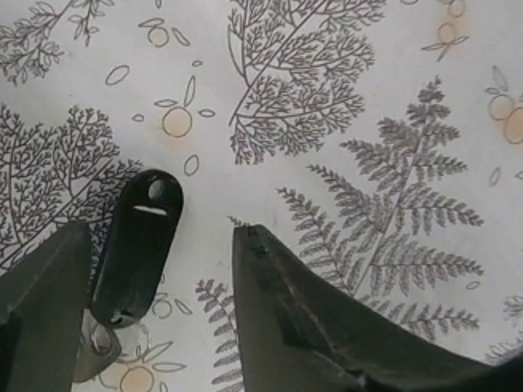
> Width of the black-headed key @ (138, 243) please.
Something like 18 mm.
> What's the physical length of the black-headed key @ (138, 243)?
That's around 47 mm.
